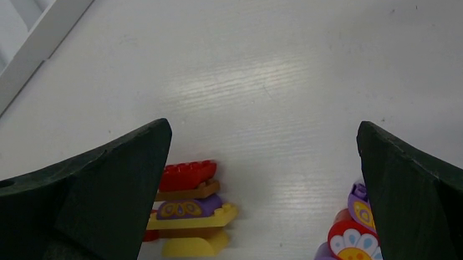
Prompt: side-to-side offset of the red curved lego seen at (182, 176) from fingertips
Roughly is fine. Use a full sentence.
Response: Measured left/right from the fingertips, the red curved lego seen at (182, 176) sits 3 in left.

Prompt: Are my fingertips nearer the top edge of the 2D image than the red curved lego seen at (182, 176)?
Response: Yes.

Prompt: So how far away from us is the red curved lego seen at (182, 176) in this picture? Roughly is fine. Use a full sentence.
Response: In camera coordinates, the red curved lego seen at (182, 176) has a depth of 13 in.

